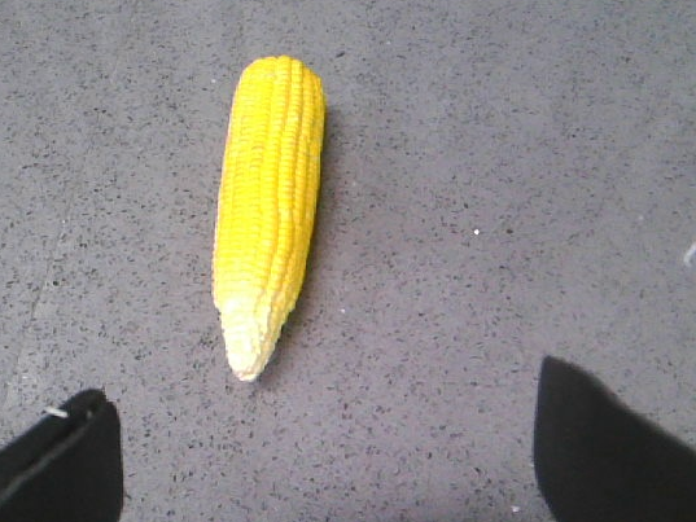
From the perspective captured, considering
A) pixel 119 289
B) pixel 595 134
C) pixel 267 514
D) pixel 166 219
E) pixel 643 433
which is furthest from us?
pixel 595 134

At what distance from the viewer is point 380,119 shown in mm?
389

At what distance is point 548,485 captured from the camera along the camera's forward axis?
115mm

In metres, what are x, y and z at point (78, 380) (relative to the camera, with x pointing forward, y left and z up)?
(0.284, 0.121, -0.054)

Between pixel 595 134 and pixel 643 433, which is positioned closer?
pixel 643 433

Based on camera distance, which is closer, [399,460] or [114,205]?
[399,460]

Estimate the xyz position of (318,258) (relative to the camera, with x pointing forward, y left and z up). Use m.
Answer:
(0.329, 0.015, 0.001)

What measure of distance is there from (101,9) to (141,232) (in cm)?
19.9

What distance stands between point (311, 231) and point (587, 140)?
0.609ft

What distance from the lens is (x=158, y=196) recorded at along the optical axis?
1.135ft

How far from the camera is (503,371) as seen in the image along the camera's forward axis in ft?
0.980

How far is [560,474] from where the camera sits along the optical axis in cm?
10.9

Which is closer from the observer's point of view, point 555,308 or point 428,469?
point 428,469

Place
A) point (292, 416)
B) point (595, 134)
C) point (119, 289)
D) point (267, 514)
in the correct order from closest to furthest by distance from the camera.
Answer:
point (267, 514)
point (292, 416)
point (119, 289)
point (595, 134)

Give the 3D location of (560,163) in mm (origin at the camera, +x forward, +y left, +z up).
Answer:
(375, -122, 56)

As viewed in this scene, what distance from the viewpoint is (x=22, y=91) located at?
386 mm

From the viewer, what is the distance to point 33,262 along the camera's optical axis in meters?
0.316

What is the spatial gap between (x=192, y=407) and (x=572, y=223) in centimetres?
21.9

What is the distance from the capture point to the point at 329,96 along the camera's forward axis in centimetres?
39.9

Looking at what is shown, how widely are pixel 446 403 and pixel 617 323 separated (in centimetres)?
9.7

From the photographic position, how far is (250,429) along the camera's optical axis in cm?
27.6

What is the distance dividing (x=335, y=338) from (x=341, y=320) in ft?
0.035

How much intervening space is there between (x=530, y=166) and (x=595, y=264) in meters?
0.071
